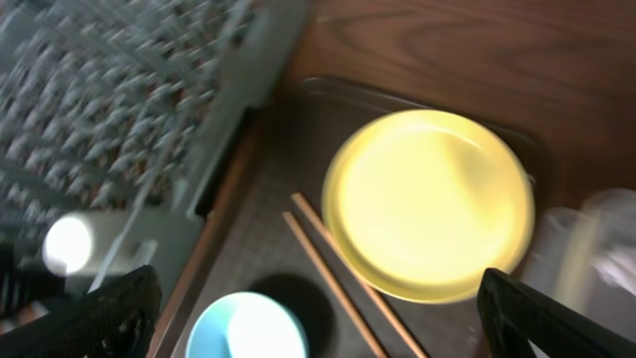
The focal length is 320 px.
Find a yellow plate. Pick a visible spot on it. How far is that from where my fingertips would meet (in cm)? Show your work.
Where the fingertips would meet: pixel (314, 296), depth ≈ 9.5 cm
Yellow plate: pixel (429, 205), depth ≈ 32.4 cm
Ahead = object depth - fingertip depth = 32.4 - 9.5 = 22.9 cm
Right of the fingertips ≈ 11.5 cm
Down from the fingertips ≈ -0.7 cm
Total distance = √(ahead² + right² + down²) = √(22.9² + 11.5² + (-0.7)²) = 25.6 cm
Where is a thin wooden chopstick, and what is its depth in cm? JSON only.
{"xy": [361, 324], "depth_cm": 31.2}
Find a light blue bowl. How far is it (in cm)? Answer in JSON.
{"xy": [245, 327], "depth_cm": 34.0}
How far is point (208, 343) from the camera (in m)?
0.319
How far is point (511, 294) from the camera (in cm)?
8.0
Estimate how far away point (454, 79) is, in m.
0.351
